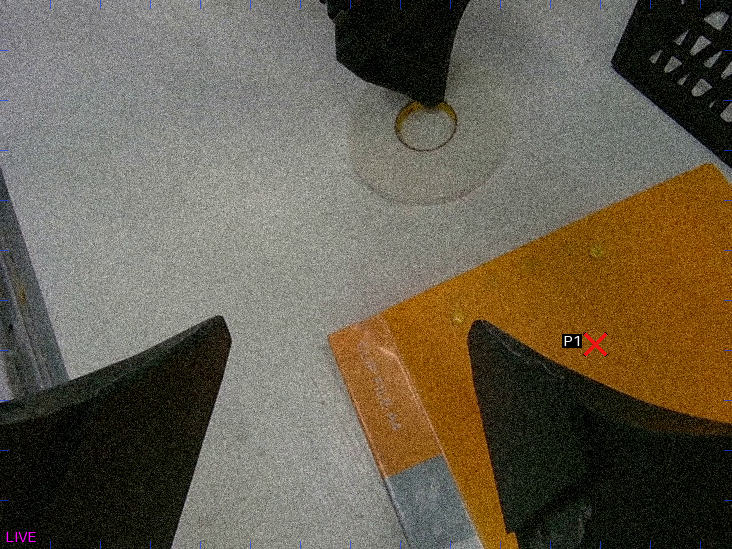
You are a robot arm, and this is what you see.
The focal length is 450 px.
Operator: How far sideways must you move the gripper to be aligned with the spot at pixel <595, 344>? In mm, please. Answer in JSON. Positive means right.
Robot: {"right_mm": 130}
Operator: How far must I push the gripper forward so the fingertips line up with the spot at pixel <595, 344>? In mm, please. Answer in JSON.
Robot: {"estimate_mm": 45}
